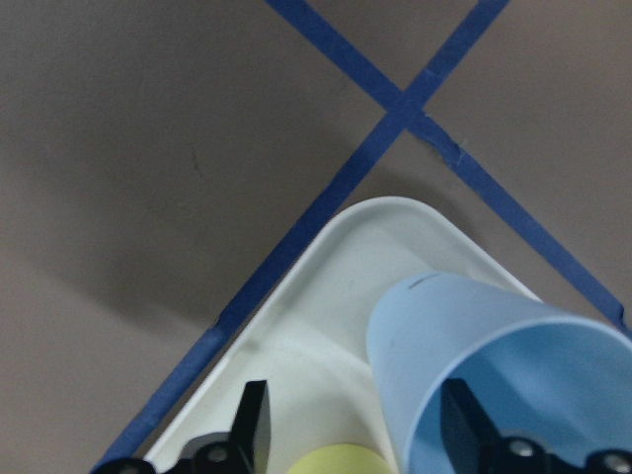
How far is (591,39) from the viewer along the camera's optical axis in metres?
0.194

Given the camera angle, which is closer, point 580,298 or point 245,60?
point 245,60

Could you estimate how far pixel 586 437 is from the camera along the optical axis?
14.7 centimetres

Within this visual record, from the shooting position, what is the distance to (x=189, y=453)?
0.358 ft

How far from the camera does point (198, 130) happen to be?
177mm

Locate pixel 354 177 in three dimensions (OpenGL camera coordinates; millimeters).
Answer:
(15, 26, -190)

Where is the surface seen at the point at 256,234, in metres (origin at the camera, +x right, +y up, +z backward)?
(-0.026, 0.002, -0.189)

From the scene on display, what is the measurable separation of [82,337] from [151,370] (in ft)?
0.101

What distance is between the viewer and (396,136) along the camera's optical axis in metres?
0.190

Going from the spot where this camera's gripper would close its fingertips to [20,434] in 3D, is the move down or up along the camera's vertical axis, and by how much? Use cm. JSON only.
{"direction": "down", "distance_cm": 2.5}

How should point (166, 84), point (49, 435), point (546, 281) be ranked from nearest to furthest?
1. point (166, 84)
2. point (49, 435)
3. point (546, 281)

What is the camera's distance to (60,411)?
191mm

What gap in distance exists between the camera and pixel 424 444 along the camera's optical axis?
0.548 feet

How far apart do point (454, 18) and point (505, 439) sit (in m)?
0.156

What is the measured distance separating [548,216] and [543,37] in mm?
77

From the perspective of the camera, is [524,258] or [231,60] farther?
[524,258]

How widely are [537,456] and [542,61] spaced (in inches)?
6.28

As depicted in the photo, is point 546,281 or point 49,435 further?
point 546,281

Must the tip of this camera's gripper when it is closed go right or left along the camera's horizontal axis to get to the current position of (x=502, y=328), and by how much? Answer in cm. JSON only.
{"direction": "right", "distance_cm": 3.6}

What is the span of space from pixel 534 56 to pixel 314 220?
0.115 meters

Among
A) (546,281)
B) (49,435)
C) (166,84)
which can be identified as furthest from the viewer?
(546,281)

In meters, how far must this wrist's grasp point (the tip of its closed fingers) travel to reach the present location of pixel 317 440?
0.061

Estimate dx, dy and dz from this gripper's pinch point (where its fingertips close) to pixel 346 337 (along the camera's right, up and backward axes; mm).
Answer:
(0, 14, -41)

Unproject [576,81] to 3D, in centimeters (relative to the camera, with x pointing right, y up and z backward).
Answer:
(11.1, 6.8, -19.7)

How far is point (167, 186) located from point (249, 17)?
2.81 inches

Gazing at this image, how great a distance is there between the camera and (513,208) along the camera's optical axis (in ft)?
0.672

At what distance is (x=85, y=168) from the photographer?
0.569 ft
